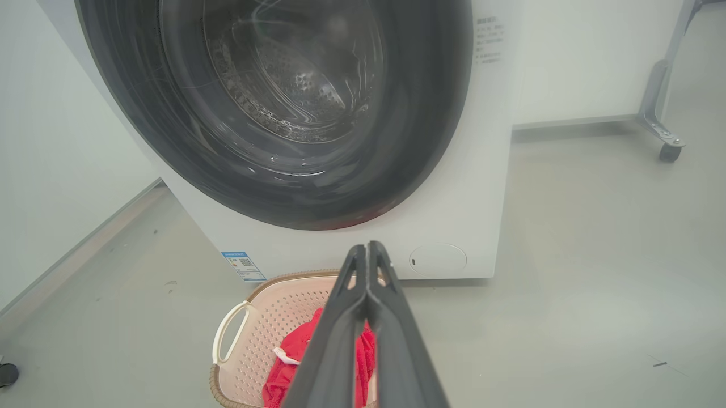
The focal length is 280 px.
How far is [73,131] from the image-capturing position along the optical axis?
2.766 ft

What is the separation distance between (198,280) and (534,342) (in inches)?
31.25

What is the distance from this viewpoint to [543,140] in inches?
34.48

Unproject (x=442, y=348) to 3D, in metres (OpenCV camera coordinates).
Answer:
(0.147, 0.223, 0.509)

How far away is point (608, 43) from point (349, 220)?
84.4cm

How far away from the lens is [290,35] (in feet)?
1.190

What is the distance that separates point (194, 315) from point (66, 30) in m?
0.578

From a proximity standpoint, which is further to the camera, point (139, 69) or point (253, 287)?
point (253, 287)

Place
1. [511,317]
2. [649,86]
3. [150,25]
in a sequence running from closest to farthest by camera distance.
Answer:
[150,25] → [511,317] → [649,86]

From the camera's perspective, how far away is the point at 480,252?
1.729 ft

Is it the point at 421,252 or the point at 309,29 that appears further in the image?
the point at 421,252

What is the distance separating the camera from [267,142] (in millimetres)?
452

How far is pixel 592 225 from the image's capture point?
1.879 feet

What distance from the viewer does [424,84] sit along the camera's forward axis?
30.2cm

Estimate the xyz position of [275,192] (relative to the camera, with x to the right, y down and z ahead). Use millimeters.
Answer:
(-150, -61, 480)

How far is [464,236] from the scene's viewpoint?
1.646ft

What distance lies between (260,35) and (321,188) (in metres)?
0.227

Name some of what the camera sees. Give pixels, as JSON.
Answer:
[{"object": "basket", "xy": [260, 323]}]
